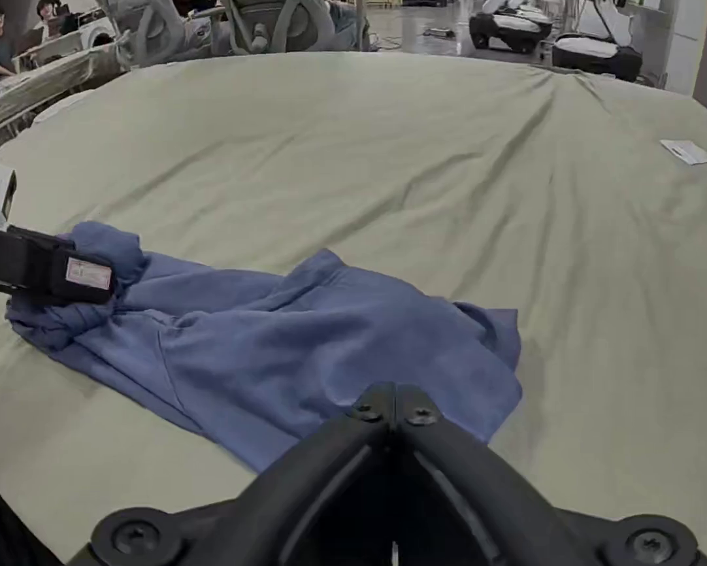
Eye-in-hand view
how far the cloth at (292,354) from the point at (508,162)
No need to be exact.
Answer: About 357mm
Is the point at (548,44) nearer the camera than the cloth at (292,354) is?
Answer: No
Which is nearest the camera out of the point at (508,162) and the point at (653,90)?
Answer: The point at (508,162)
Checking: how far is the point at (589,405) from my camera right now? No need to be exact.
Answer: About 201mm
